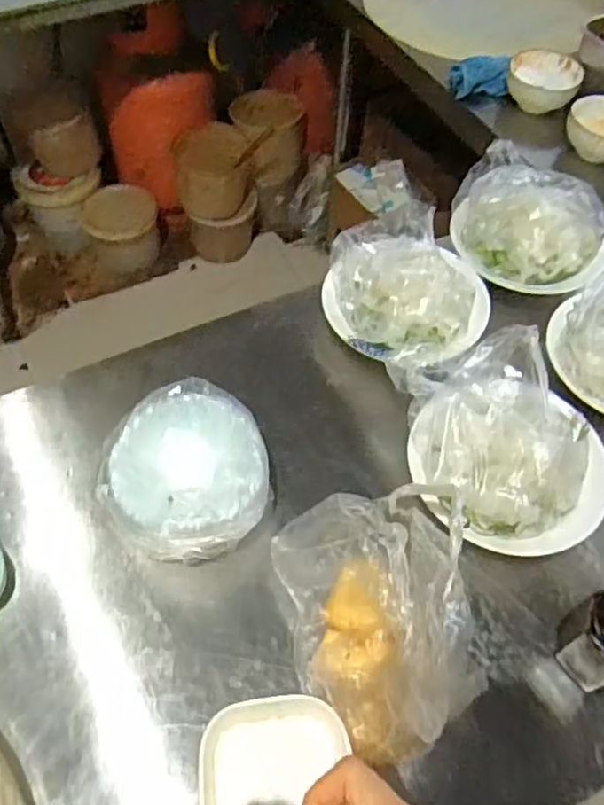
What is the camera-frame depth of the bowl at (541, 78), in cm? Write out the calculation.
Edges: (506, 80), (583, 80)
Real size across the line of sight ≈ 12.5 cm
Apparent size = 583 - 506 = 77 px
Focal length ≈ 660 px
Depth = focal length · real size / apparent size = 660 · 12.5 / 77 = 107.1 cm
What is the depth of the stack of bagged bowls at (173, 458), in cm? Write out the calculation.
Edges: (186, 377), (186, 562)
Real size across the line of sight ≈ 18.2 cm
Apparent size = 562 - 377 = 185 px
Depth = focal length · real size / apparent size = 660 · 18.2 / 185 = 64.9 cm
